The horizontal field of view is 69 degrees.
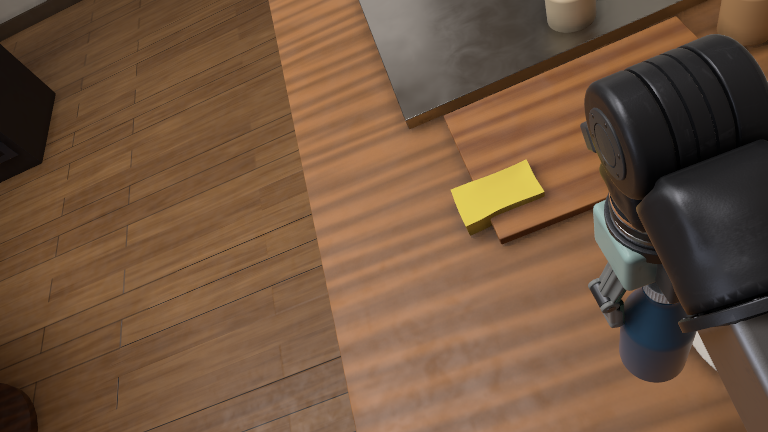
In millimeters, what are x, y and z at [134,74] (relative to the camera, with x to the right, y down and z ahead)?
(-1518, -861, 3418)

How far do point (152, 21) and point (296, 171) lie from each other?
6.492ft

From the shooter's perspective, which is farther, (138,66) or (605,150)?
(138,66)

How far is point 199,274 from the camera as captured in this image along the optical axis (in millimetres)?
2365

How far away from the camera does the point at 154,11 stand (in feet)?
12.376

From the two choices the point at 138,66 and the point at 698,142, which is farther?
the point at 138,66

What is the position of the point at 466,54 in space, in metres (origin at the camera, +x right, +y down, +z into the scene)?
(0.165, -0.322, 1.122)

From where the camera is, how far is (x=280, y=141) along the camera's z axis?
2646 millimetres

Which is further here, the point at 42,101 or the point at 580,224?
the point at 42,101

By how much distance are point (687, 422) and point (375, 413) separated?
1.336 feet

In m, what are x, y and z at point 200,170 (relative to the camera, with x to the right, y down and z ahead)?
(-0.891, -0.221, 2.727)

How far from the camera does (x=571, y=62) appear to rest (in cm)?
103.1

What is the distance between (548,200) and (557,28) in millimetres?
381

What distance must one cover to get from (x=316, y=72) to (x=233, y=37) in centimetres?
221.8

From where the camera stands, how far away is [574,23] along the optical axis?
1042 mm

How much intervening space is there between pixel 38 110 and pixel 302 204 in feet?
6.834

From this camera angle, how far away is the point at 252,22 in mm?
3290

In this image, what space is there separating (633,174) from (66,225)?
3093 millimetres

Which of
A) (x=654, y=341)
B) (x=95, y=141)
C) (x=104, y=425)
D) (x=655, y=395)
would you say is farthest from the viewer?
(x=95, y=141)

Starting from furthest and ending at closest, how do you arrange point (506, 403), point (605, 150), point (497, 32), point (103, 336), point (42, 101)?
point (42, 101)
point (103, 336)
point (497, 32)
point (506, 403)
point (605, 150)

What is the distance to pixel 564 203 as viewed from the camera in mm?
879

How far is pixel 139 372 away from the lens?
7.198ft

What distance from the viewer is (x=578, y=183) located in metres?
0.890
